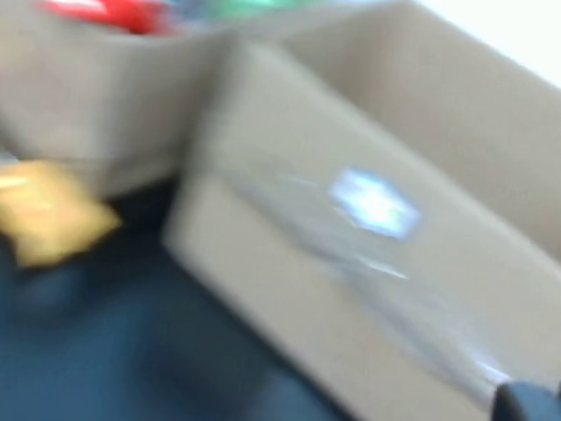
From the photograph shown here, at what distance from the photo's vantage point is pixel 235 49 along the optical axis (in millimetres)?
619

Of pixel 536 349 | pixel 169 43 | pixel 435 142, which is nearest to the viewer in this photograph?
pixel 536 349

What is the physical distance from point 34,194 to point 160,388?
0.553ft

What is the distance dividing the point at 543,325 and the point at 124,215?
0.311 metres

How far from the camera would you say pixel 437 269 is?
18.57 inches

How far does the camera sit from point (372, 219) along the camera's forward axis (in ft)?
1.608

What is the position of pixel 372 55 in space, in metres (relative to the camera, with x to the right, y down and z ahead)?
(0.073, -0.125, 0.688)

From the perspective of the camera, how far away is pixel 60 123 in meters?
0.611

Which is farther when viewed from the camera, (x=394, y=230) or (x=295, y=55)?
(x=295, y=55)

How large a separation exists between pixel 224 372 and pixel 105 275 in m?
0.107

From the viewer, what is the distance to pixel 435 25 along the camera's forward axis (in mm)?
666

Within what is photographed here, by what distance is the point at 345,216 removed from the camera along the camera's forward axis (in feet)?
1.645

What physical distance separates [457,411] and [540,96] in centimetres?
24.9

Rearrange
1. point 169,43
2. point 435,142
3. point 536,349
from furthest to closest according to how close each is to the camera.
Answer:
1. point 435,142
2. point 169,43
3. point 536,349

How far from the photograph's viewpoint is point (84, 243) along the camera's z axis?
0.584 metres

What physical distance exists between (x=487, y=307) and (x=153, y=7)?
291 mm

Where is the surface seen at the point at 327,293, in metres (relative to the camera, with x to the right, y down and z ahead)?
(0.030, 0.053, 0.537)

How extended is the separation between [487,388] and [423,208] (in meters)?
0.107

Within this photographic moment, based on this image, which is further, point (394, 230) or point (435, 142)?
point (435, 142)

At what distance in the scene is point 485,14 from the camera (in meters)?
0.740

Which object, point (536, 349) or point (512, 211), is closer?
point (536, 349)

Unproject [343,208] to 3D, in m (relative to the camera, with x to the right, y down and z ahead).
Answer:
(0.037, -0.001, 0.501)

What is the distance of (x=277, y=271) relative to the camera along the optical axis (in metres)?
0.560
